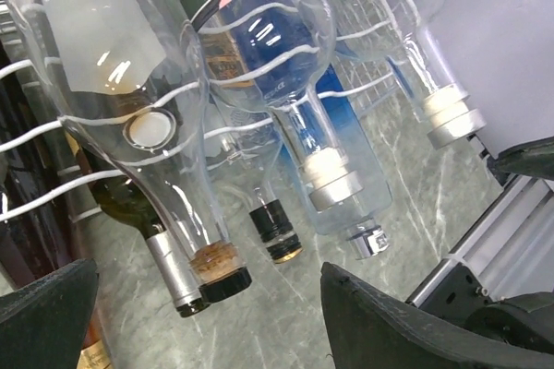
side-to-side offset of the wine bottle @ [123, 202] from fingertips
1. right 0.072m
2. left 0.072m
2
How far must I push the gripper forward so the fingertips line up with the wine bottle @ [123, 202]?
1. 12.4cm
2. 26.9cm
1
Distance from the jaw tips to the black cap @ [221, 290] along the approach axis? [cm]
2.3cm.
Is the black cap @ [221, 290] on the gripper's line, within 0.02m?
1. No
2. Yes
1
